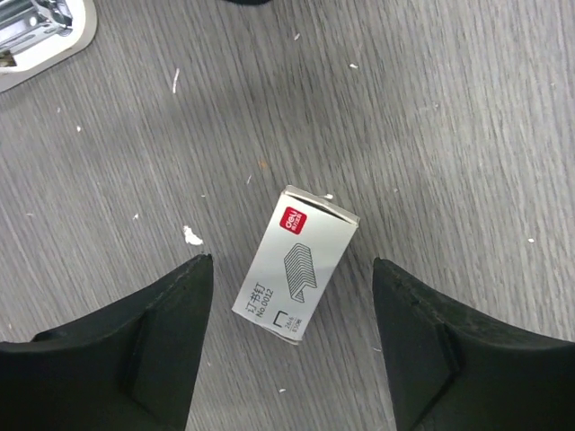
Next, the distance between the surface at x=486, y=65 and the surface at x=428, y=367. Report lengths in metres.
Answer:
0.104 metres
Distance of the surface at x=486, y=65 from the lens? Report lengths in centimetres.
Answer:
13.1 centimetres
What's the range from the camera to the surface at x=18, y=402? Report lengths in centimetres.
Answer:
5.2 centimetres
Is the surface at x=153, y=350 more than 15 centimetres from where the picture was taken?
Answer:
no
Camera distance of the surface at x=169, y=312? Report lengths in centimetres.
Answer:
10.0 centimetres
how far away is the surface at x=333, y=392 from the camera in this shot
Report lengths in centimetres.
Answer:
17.4 centimetres
